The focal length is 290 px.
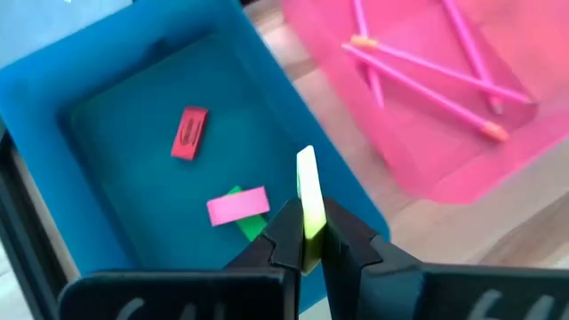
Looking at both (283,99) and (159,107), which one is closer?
(283,99)

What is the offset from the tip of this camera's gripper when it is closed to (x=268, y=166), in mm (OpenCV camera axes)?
(-26, -15, 152)

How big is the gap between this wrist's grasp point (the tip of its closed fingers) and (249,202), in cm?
13.7

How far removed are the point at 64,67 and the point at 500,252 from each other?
40.4 cm

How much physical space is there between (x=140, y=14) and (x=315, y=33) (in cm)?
15.7

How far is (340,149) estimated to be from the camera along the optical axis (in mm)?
267

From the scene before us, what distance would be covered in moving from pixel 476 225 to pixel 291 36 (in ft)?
0.819

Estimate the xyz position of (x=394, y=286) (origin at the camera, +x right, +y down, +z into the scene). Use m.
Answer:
(0.017, 0.020, 0.046)

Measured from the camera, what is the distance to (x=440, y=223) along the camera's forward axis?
0.846 ft

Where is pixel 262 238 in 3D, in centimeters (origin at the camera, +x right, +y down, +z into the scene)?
(-0.6, 1.9, 7.2)

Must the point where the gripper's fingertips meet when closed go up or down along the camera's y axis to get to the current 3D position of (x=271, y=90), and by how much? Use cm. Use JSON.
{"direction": "up", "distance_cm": 8.4}

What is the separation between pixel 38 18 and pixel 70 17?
31 mm

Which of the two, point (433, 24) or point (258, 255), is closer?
point (258, 255)

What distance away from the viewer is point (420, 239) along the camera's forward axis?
25.5cm

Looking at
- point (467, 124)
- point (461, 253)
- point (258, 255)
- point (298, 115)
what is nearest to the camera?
point (258, 255)

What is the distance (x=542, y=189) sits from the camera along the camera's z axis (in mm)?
266

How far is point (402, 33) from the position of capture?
11.36 inches

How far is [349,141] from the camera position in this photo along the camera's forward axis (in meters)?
0.269

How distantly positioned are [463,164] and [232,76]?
9.18 inches

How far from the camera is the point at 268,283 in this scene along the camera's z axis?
3.5 centimetres

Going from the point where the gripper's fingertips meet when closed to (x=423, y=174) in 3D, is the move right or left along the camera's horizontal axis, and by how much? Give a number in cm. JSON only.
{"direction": "right", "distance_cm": 11.6}

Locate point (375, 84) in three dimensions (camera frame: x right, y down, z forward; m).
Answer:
(0.085, -0.076, 0.276)

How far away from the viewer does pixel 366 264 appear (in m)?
0.060

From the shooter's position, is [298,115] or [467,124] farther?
[467,124]

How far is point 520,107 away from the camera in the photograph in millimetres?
279

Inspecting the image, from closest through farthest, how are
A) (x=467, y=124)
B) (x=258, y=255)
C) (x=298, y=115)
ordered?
(x=258, y=255), (x=298, y=115), (x=467, y=124)

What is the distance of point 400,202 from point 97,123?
0.287 m
